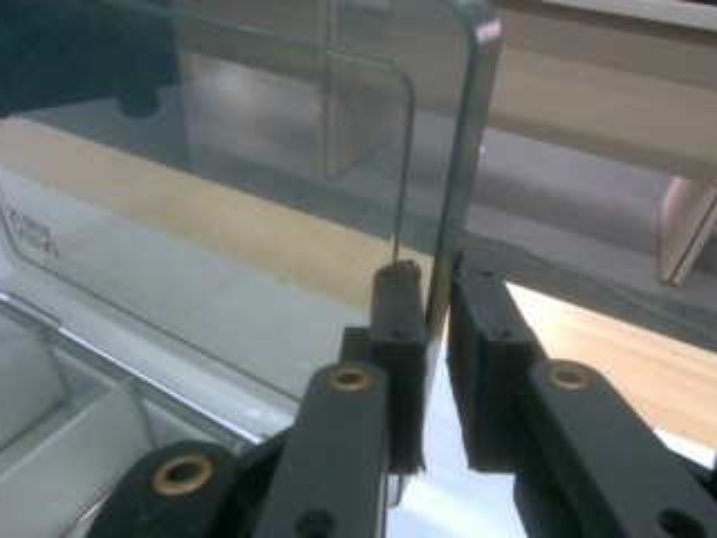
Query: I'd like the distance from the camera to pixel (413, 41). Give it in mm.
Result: about 88 millimeters
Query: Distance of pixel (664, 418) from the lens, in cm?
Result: about 24.2 centimeters
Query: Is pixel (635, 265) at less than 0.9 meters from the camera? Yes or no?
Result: no
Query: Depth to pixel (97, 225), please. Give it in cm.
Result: about 19.4 centimeters
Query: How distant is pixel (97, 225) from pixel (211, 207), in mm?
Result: about 61 millimeters
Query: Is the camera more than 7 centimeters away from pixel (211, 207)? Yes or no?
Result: yes
